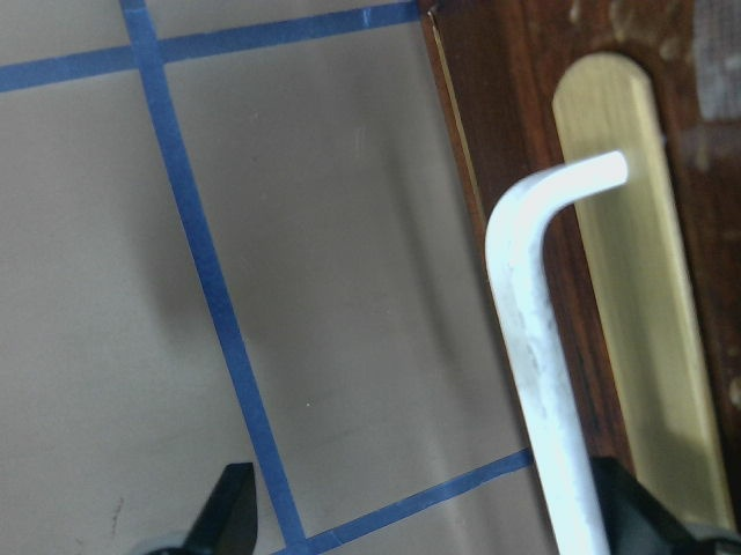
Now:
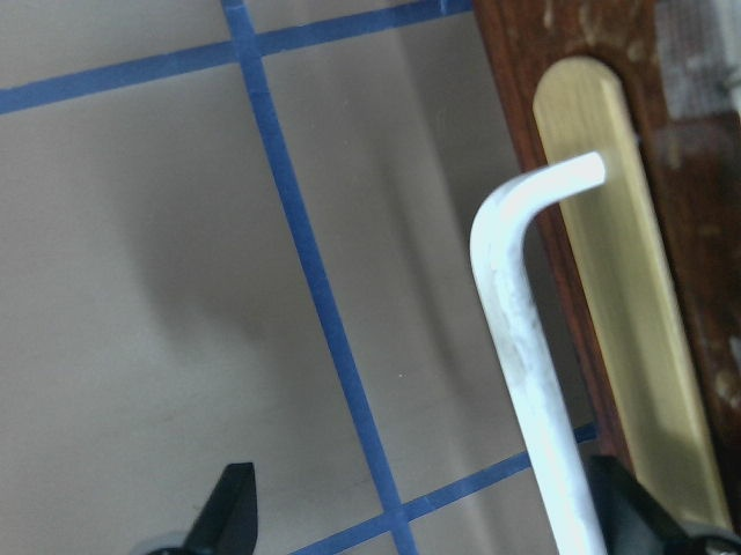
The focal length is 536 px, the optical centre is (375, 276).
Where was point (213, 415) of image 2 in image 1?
[100, 443]
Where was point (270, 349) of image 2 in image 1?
[164, 375]
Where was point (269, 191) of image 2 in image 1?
[168, 207]
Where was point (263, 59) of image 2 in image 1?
[165, 67]
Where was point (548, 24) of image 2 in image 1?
moved
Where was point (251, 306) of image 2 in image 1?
[145, 329]
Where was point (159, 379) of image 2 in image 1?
[40, 405]
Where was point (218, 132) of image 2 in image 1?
[113, 143]
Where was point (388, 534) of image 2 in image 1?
out of view
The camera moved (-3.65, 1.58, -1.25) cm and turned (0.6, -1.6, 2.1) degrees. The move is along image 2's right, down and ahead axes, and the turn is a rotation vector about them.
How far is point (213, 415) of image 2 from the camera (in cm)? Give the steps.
In image 1: (100, 443)
Lens distortion: small
With the camera's turn undone = (100, 443) rotated by (-0.6, 1.6, -2.1) degrees = (124, 456)
Parallax in x = 124 - 213 = -89 px
Pixels from centre = 124 - 375 = -251 px
Depth = (focal length · move right - pixels from centre · move ahead) / parallax = (536 · (-3.65) - (-251) · (-1.25)) / (-89) = (-1956.4 - 313.75) / (-89) = -2270.15 / (-89) = 25.5 cm
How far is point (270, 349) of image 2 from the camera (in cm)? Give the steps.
In image 1: (164, 375)
Lens distortion: small
With the camera's turn undone = (164, 375) rotated by (-0.6, 1.6, -2.1) degrees = (185, 387)
Parallax in x = 185 - 270 = -85 px
Pixels from centre = 185 - 375 = -190 px
Depth = (focal length · move right - pixels from centre · move ahead) / parallax = (536 · (-3.65) - (-190) · (-1.25)) / (-85) = (-1956.4 - 237.5) / (-85) = -2193.9 / (-85) = 25.8 cm
